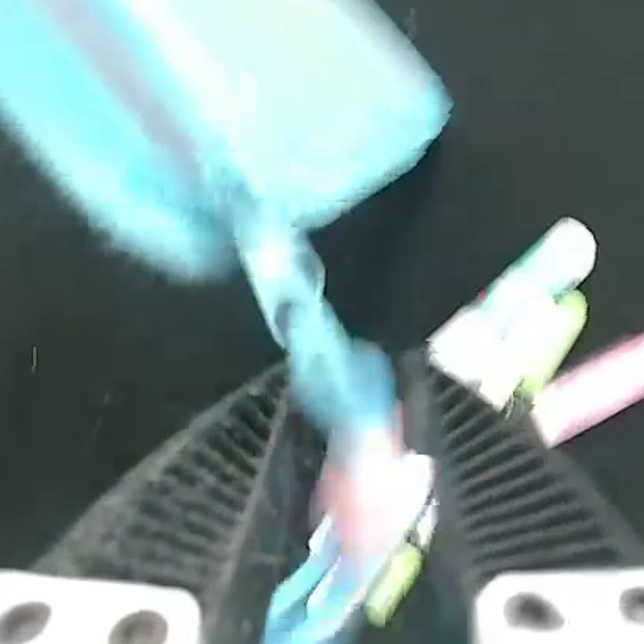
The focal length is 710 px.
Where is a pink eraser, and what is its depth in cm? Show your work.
Position in the image: (624, 373)
Opposite edges: (583, 363), (611, 414)
Size in the image = sqrt((611 - 583)^2 + (414 - 363)^2) = 58 px
Physical size: about 2.4 cm
Depth = focal length * physical size / size in the image = 710 * 2.4 / 58 = 29.4 cm
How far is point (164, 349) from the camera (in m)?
0.260
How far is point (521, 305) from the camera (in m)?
0.294
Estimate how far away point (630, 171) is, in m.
0.321
